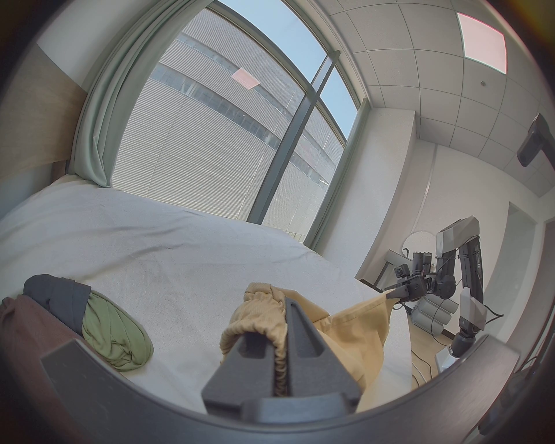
(1) Is the surface at x=193, y=306 at a shallower depth than the surface at x=355, y=214? (yes/no)
Solution: yes
(2) Say how far the surface at x=341, y=260 is from the surface at x=373, y=215. (Unit: cm) Reply in plain English.
Solution: Straight-line distance, the surface at x=341, y=260 to the surface at x=373, y=215: 76 centimetres.
(3) the surface at x=373, y=215 further than 70 centimetres from cam
(yes/no)
Solution: yes
(4) Based on this photo, what's the distance between the surface at x=223, y=219 and the surface at x=193, y=306? (Unit: cm) Use a full sentence.
Solution: As the crow flies, the surface at x=223, y=219 to the surface at x=193, y=306 is 88 centimetres.
(5) Which sits in front relative to the camera, the surface at x=341, y=223 or the surface at x=212, y=184? Use a full sentence.
Solution: Of the surface at x=341, y=223 and the surface at x=212, y=184, the shallower in depth is the surface at x=212, y=184.
(6) Compared with the surface at x=223, y=219, is the surface at x=341, y=260 closer to the camera? (yes/no)
Solution: no
(7) Could you tell me how far apart the surface at x=212, y=184 and the surface at x=341, y=223 really are? (Unit: cm) Use a full sentence.
Solution: Going straight from the surface at x=212, y=184 to the surface at x=341, y=223 covers 173 centimetres.
